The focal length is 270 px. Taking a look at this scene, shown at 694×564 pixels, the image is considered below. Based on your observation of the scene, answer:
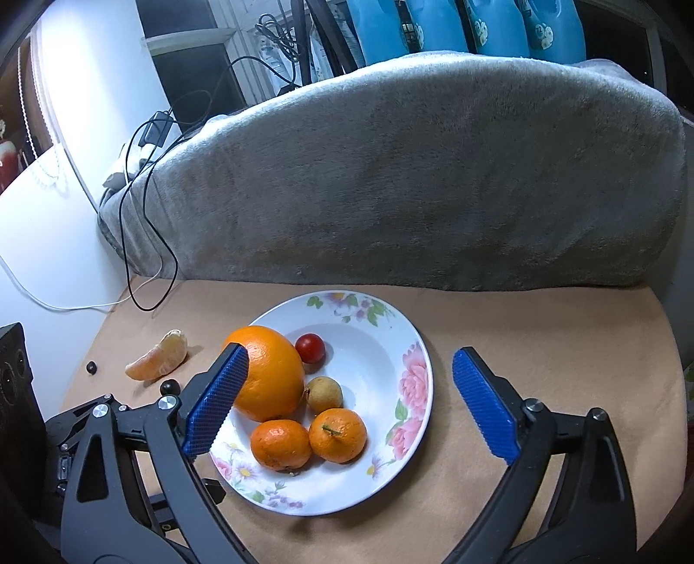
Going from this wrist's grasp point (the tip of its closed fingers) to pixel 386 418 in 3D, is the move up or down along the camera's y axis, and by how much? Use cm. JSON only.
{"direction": "down", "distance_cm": 5.4}

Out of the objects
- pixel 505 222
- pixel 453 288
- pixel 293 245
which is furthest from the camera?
pixel 293 245

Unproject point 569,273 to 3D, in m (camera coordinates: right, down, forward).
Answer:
(0.186, 0.000, 0.169)

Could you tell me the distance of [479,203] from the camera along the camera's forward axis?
0.536 feet

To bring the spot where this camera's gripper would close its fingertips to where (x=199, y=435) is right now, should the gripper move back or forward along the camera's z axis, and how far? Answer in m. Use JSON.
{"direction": "back", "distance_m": 0.068}

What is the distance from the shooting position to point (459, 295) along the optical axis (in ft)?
0.741

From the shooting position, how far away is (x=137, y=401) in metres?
0.226

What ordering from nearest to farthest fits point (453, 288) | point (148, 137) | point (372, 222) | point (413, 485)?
point (413, 485) → point (372, 222) → point (453, 288) → point (148, 137)

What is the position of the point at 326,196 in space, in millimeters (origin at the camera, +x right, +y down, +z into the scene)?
(-17, -60, 199)

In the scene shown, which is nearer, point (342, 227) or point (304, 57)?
point (342, 227)

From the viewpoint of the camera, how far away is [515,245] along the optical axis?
174mm

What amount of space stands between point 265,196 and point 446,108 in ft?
0.522

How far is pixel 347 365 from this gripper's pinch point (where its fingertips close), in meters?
0.078

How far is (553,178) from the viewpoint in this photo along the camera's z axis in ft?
0.417

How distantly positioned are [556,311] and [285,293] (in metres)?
0.273

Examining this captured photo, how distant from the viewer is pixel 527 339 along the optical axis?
0.168 m

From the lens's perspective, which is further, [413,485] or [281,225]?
[281,225]

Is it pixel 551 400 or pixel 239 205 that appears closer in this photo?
pixel 551 400

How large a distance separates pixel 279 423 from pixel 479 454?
0.420 feet

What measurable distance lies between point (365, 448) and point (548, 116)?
0.756 feet

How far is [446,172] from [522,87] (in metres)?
0.078

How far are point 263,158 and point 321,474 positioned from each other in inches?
9.08

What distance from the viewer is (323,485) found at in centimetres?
12.4

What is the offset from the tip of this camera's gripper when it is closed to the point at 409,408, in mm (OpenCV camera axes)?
(35, 44, 13)

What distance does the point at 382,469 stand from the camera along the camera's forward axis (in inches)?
4.61

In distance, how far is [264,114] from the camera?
0.163 m

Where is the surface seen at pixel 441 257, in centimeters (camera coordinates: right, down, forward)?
(7.6, -1.4, 20.9)
